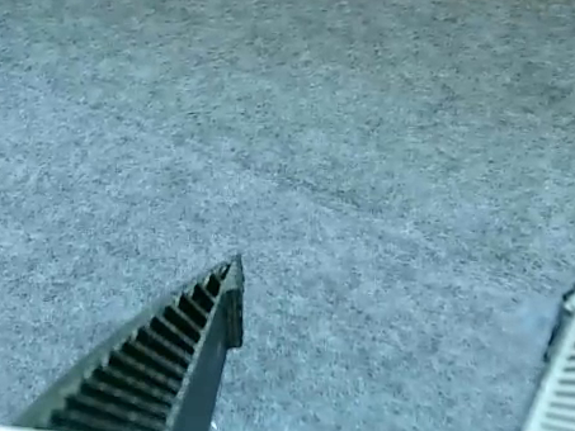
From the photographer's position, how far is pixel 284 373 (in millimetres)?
206

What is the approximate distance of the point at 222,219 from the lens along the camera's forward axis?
24.6 cm

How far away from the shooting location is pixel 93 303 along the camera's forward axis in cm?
22.7

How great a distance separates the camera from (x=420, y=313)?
0.215 meters

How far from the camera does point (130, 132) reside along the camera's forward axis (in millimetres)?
281

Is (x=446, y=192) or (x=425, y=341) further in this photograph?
(x=446, y=192)

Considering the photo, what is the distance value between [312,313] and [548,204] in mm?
108

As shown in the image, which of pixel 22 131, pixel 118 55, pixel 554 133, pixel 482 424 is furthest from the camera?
pixel 118 55

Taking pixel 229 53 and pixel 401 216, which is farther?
pixel 229 53

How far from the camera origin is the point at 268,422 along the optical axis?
0.196m

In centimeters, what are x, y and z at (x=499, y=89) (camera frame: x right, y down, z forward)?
(10.3, -6.1, 28.1)

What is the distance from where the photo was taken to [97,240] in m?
0.245

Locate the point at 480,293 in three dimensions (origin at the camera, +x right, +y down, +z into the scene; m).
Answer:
(0.072, 0.029, 0.218)

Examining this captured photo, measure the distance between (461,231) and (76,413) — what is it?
0.182m

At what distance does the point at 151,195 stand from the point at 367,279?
0.340 feet

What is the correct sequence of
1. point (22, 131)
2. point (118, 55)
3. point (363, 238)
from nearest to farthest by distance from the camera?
1. point (363, 238)
2. point (22, 131)
3. point (118, 55)

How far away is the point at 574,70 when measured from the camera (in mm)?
285

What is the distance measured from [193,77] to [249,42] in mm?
40

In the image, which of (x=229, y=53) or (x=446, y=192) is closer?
(x=446, y=192)

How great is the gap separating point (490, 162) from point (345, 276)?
8.6 cm

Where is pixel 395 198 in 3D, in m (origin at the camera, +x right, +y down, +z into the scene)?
(0.046, -0.007, 0.247)

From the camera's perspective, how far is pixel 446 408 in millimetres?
195

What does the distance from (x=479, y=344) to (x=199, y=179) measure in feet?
0.443
